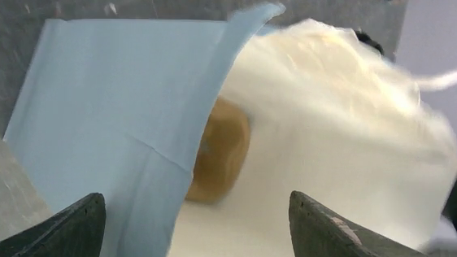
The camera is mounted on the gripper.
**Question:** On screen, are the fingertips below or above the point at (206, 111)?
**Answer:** In the image, the fingertips are below the point at (206, 111).

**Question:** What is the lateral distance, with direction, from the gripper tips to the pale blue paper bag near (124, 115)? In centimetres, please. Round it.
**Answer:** 3 cm to the left, roughly.

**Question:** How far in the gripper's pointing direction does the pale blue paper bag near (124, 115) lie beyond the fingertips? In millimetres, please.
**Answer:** Approximately 35 mm.

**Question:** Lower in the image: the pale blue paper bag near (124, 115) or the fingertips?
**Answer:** The fingertips are lower in the image.

